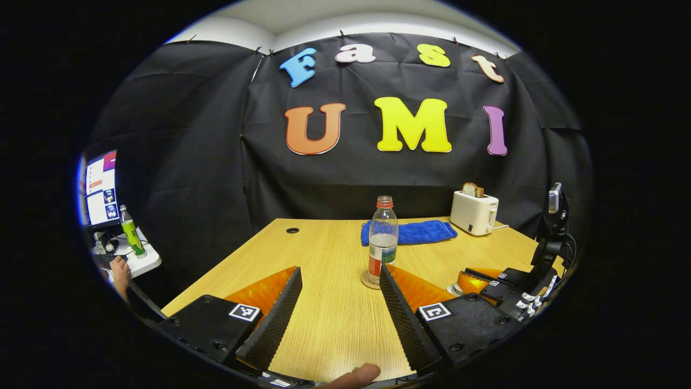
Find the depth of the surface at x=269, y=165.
72.1 cm
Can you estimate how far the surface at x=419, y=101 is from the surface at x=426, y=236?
64.0 cm
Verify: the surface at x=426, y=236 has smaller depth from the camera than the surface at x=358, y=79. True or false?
True
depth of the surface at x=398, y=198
69.1 cm
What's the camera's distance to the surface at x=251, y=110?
69.1 cm
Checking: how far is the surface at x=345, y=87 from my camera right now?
65.0 cm
